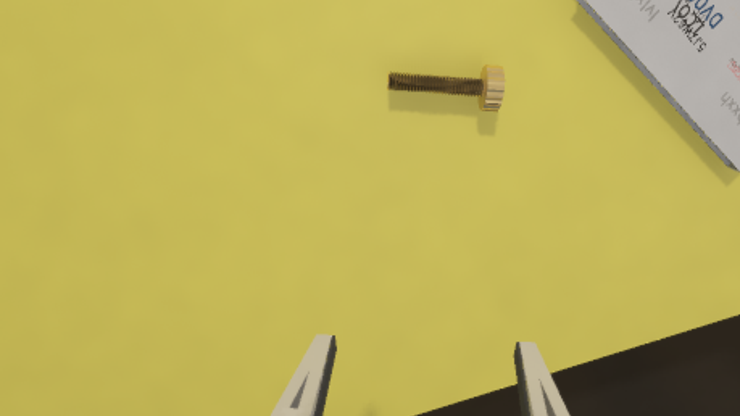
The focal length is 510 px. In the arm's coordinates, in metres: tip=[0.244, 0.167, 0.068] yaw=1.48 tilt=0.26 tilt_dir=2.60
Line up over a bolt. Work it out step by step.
Bolt: at (458, 84)
Going straight down, the gripper lands at: (402, 195)
Error right in the image ≈ 0.022 m
Error up in the image ≈ 0.054 m
Image right, in the arm's axes = (cos(yaw), sin(yaw)) = (cos(1.48), sin(1.48)) = (0.091, 0.996)
Image up, in the arm's axes = (-sin(yaw), cos(yaw)) = (-0.996, 0.091)
Move = error right × image right + error up × image up = 0.022 × (0.091, 0.996) + 0.054 × (-0.996, 0.091) = (-0.052, 0.027) m
New position = tip + move = (0.244, 0.167) + (-0.052, 0.027) = (0.192, 0.194) m
Length of the move = √((-0.052)² + 0.027²) = 0.059 m
Lined up already (within 0.02 m)? 0.059 ≥ 0.02, so no
